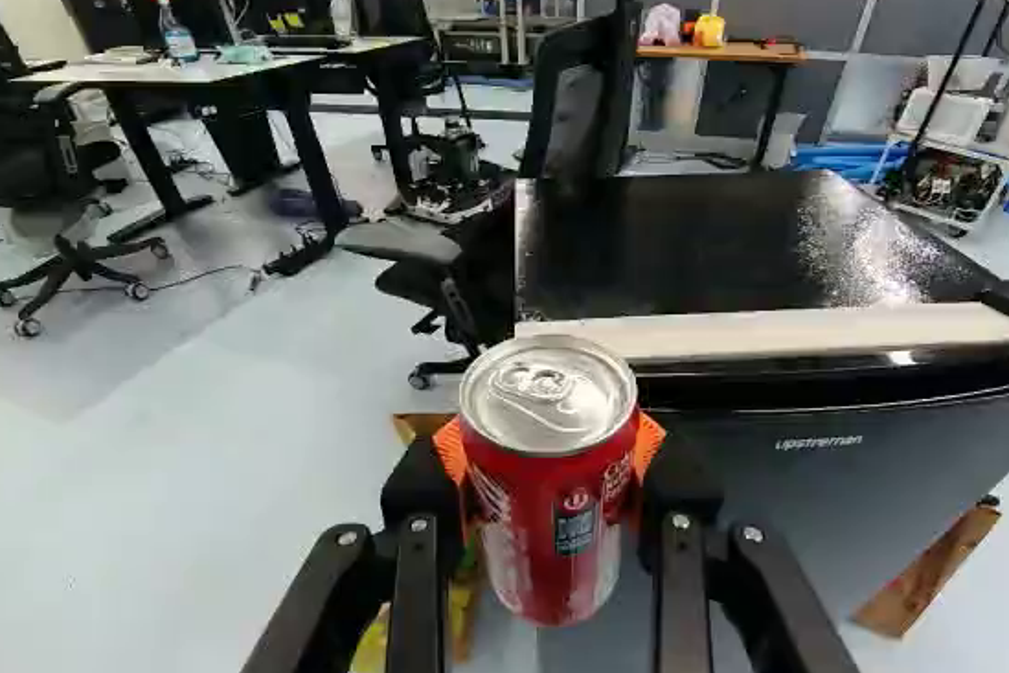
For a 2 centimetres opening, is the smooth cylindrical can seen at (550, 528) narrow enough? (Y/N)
N
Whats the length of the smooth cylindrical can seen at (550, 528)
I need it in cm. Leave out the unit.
11.0
